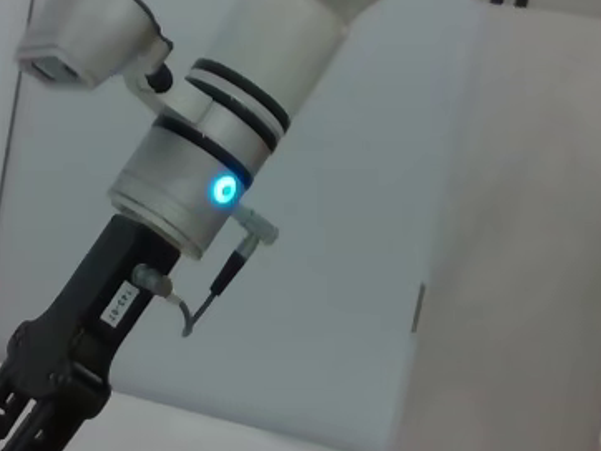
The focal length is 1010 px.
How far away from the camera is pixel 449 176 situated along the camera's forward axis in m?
0.858

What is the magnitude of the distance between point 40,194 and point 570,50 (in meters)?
1.385

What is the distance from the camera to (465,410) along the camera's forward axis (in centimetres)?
201.1

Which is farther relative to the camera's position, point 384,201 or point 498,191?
point 498,191

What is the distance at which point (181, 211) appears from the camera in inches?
18.46

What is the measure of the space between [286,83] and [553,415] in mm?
1630

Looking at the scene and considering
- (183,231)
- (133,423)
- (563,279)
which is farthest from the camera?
(563,279)

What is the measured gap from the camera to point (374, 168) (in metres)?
0.863

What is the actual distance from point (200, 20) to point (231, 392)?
0.327 m

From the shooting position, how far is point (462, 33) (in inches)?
33.70

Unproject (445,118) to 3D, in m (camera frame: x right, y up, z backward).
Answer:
(0.120, 0.089, -0.856)

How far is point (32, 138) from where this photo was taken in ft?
2.963

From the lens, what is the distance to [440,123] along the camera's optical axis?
33.72 inches

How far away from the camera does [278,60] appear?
493mm

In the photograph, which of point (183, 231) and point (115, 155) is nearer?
point (183, 231)

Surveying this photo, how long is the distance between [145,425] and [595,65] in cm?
147.8

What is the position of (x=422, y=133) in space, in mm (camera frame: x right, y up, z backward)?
(101, 77, -858)

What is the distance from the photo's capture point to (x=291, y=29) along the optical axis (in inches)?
19.58

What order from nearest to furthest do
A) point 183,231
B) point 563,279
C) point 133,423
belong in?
point 183,231 → point 133,423 → point 563,279

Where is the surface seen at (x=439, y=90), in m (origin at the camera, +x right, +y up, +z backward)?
(0.114, 0.112, -0.857)

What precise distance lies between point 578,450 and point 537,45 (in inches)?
30.74

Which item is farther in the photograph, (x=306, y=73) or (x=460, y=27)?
(x=460, y=27)

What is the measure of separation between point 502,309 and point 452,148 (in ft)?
3.948
